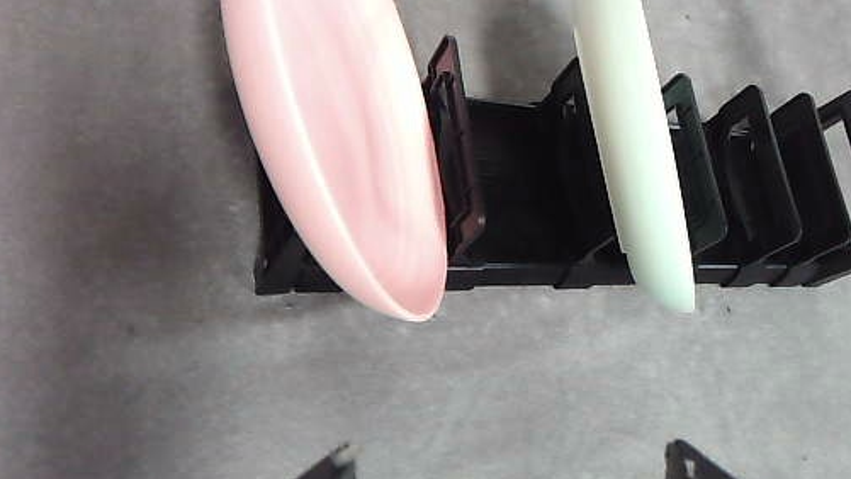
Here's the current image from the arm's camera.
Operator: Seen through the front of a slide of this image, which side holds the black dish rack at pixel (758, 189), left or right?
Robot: right
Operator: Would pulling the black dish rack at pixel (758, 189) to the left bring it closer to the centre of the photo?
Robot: yes
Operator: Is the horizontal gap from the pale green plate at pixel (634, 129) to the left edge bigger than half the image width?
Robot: yes
